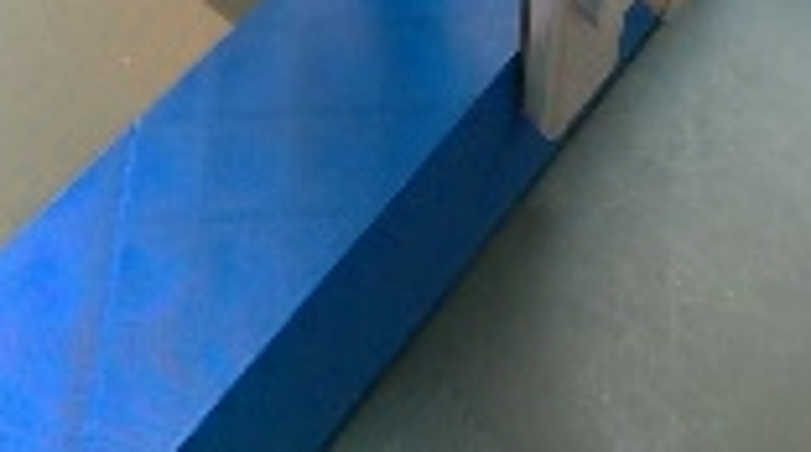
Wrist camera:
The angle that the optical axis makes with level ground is 60 deg.
